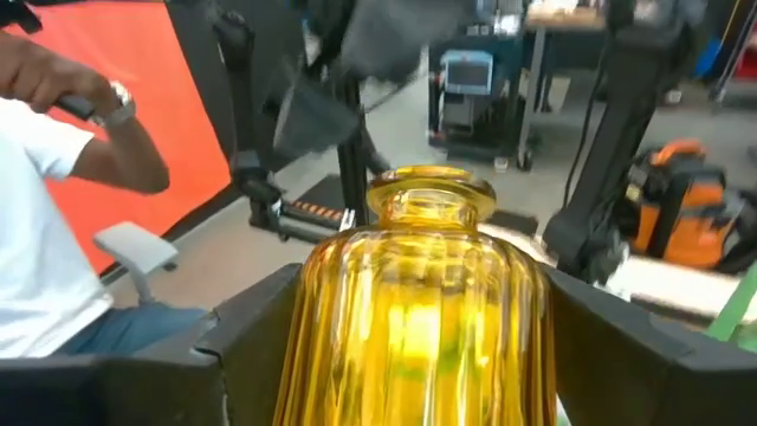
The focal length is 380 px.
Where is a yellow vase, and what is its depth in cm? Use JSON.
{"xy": [421, 349], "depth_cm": 6.8}
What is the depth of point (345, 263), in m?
0.081
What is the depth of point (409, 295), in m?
0.072
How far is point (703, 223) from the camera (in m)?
0.918
